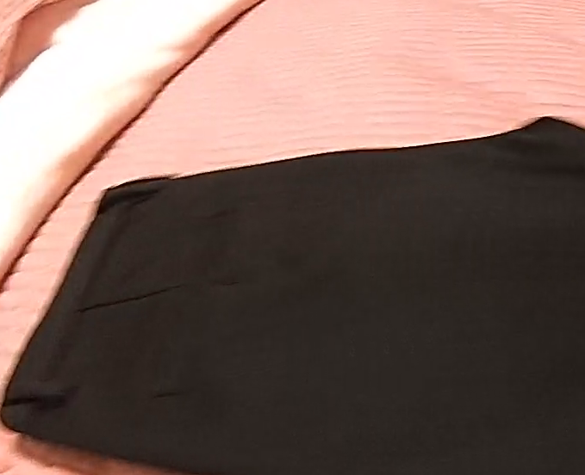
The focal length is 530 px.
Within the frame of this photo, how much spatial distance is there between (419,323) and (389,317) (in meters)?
0.012

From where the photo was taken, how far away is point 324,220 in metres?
0.258

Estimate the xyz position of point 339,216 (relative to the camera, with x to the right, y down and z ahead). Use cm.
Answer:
(2.2, -1.0, 25.9)

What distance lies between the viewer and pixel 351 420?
17.8cm

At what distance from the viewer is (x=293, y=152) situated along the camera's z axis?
35.1cm

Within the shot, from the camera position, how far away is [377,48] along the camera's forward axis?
47.0 centimetres

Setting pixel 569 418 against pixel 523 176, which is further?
pixel 523 176

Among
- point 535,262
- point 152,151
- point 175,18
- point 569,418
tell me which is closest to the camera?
point 569,418

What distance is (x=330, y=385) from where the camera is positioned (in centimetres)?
19.1

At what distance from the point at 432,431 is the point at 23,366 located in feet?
0.633

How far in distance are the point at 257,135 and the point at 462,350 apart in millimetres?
236

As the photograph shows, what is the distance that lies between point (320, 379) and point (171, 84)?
37.1 cm

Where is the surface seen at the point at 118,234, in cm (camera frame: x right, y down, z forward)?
(-9.5, -0.5, 28.2)

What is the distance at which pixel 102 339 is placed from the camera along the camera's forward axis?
23.0cm

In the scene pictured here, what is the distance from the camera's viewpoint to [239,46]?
0.526m

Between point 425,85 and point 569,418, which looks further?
point 425,85

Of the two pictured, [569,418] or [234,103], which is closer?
[569,418]

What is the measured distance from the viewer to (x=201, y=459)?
0.590 feet

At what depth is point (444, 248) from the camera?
0.763ft

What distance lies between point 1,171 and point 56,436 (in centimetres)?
24.3

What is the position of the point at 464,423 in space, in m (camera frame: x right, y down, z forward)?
(0.060, 0.064, 0.168)

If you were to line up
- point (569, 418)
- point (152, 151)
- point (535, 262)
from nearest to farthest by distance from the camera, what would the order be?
point (569, 418) → point (535, 262) → point (152, 151)

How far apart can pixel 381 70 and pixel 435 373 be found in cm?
31.3
